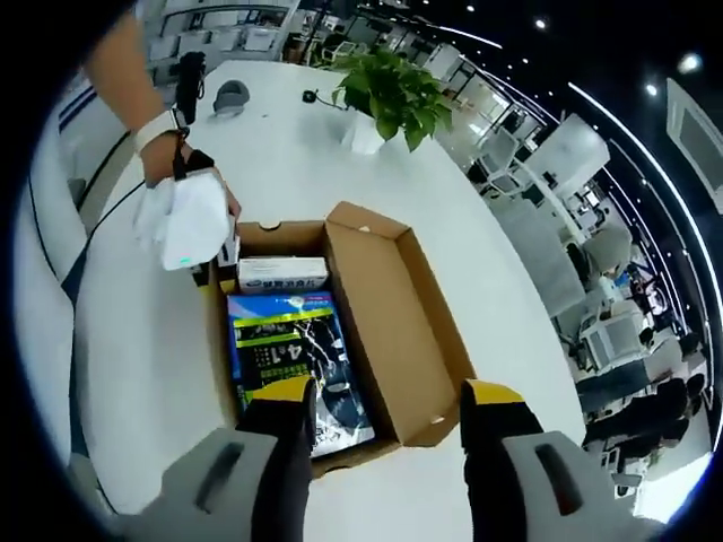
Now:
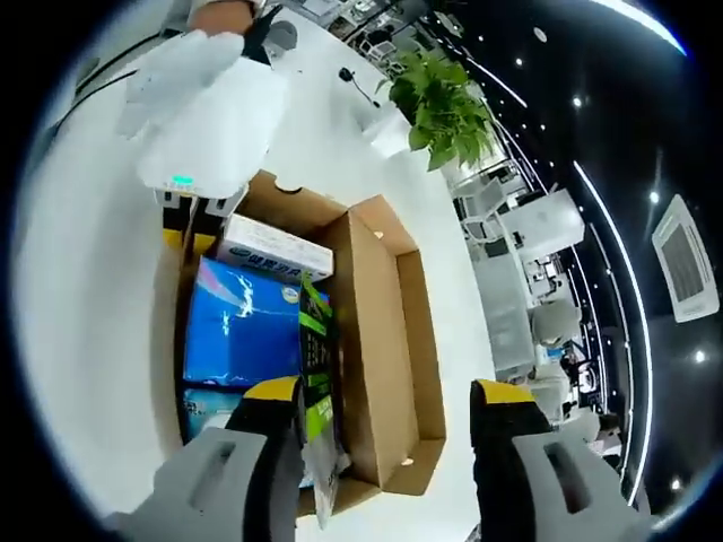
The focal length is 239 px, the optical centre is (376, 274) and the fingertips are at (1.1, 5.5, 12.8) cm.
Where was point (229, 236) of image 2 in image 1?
[242, 275]
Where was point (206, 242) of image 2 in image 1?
[229, 285]
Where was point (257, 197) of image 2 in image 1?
[253, 240]
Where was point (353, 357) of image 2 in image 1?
[356, 339]
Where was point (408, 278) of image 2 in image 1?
[408, 255]
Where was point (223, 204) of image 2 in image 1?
[227, 258]
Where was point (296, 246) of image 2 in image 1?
[292, 265]
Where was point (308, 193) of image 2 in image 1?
[287, 223]
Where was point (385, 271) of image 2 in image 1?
[382, 256]
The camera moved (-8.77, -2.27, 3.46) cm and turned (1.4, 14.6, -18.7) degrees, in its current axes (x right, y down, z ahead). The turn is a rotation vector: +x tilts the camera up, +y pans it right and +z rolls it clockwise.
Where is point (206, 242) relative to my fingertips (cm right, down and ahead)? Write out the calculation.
Same point in image 1: (229, 285)
Lens distortion: large, but it mostly cancels out here
Corrected for the turn = (229, 285) rotated by (-1.4, -14.6, 18.7) degrees = (133, 224)
Disparity in x = 133 − 206 = -73 px
Pixels from centre = 133 − 376 = -243 px
Depth = (focal length × move right − pixels from centre × move ahead) ÷ disparity = (239 × (-8.77) − (-243) × 3.46) ÷ (-73) = (-2096.03 − (-840.78)) ÷ (-73) = -1255.25 ÷ (-73) = 17.2 cm
Right of the camera ≈ -15.2 cm
Down from the camera ≈ -2.9 cm
From the fingertips = (right, down, depth) − fingertips = (-15.2, -2.9, 17.2) − (1.1, 5.5, 12.8) = (-16.3, -8.4, 4.4) cm
Is that point where the fingertips would close? no
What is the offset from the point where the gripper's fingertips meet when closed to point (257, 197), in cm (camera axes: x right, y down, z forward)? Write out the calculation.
Same point in image 1: (253, 240)
Lens distortion: large, but it mostly cancels out here
Corrected for the turn = (253, 240) rotated by (-1.4, -14.6, 18.7) degrees = (186, 185)
Disparity in x = 186 − 257 = -71 px
Pixels from centre = 186 − 376 = -190 px
Depth = (focal length × move right − pixels from centre × move ahead) ÷ disparity = (239 × (-8.77) − (-190) × 3.46) ÷ (-71) = (-2096.03 − (-657.4)) ÷ (-71) = -1438.63 ÷ (-71) = 20.3 cm
Right of the camera ≈ -11.6 cm
Down from the camera ≈ -7.5 cm
From the fingertips = (right, down, depth) − fingertips = (-11.6, -7.5, 20.3) − (1.1, 5.5, 12.8) = (-12.7, -13.0, 7.5) cm
Is that point where the fingertips would close? no
